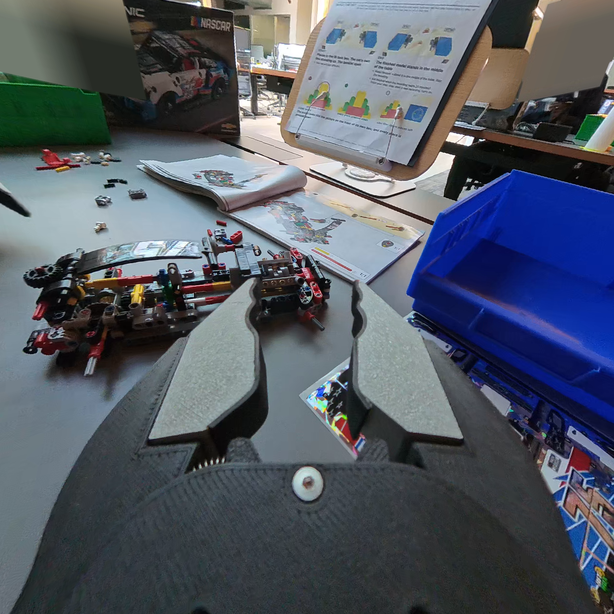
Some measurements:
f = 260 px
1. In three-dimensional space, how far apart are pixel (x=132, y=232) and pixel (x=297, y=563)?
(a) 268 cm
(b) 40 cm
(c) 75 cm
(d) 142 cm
b
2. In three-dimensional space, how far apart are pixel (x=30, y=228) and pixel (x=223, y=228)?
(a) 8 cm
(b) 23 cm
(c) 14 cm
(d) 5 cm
b
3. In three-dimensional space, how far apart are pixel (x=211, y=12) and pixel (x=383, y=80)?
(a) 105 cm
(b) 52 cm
b
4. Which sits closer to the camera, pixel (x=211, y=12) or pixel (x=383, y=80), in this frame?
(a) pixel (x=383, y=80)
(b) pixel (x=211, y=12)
a
